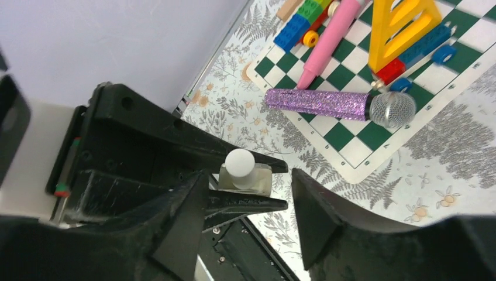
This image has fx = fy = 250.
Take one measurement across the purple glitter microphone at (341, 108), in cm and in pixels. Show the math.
Actual size ≈ 23.4 cm
Edges: (268, 106), (415, 110)
Size in pixels = √((415 − 268)² + (110 − 106)²) = 147 px
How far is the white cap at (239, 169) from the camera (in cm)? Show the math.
Actual size ≈ 1.5 cm
Edges: (226, 170), (254, 168)
Size in pixels = √((254 − 226)² + (170 − 168)²) = 28 px
Depth = focal length × actual size / size in pixels = 250 × 1.5 / 28 = 13.4 cm
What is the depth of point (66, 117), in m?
0.131
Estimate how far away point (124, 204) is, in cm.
12.5
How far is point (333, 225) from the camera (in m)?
0.075
